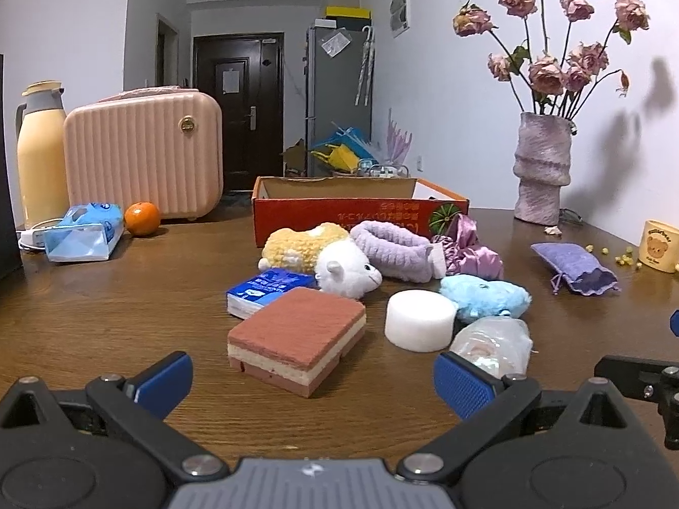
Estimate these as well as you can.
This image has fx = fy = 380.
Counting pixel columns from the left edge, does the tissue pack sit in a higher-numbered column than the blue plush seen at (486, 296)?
No.
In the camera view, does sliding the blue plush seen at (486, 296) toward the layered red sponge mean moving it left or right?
Left.
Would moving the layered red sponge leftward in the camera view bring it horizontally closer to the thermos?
Yes.
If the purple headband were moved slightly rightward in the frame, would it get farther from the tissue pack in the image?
Yes.
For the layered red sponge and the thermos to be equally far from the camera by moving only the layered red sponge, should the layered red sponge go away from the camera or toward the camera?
Away from the camera.
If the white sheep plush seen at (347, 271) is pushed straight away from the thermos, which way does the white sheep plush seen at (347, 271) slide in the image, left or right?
Right.
